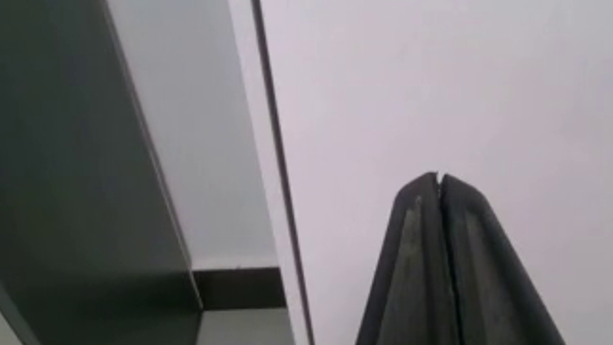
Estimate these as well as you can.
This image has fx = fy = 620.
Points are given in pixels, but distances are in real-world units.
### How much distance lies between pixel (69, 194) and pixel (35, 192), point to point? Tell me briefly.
Estimated: 0.046 metres.

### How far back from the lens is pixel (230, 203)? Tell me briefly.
0.697 metres, roughly.

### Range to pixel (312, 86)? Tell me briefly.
Somewhere near 0.291 metres.

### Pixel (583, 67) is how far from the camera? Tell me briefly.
It's 0.276 metres away.

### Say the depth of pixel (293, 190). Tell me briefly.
0.331 metres or so.

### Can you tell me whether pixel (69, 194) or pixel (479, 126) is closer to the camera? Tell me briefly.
Should be pixel (479, 126).

